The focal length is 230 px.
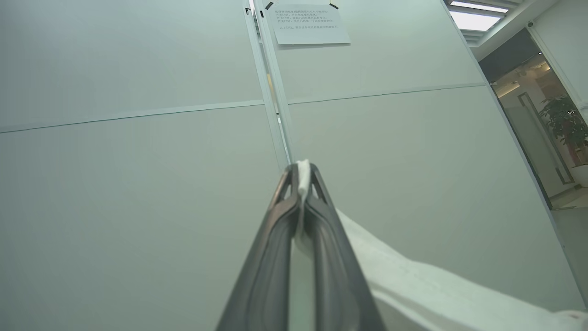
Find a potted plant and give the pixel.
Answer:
(567,121)

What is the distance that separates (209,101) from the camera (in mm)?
633

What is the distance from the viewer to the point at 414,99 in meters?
0.793

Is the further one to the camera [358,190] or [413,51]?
[413,51]

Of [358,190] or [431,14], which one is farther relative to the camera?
[431,14]

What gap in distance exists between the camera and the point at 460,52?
0.826 m

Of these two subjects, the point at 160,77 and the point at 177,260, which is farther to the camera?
the point at 160,77

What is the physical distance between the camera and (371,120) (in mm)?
732

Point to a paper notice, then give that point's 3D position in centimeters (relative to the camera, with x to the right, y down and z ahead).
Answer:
(310, 25), at (5.6, -45.2, 75.6)

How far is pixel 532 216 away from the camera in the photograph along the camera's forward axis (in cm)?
72.4

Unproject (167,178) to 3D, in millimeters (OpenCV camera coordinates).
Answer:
(-316, 52, 558)

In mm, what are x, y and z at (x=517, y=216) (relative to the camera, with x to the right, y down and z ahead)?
(767, 203, 733)

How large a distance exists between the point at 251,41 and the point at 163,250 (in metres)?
0.645

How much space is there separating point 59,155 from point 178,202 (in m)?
0.306

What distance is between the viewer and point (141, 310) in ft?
1.551

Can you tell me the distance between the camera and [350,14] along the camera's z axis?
2.633 ft

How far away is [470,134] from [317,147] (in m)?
0.593

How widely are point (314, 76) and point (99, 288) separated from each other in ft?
2.555

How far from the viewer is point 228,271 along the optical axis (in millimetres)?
531
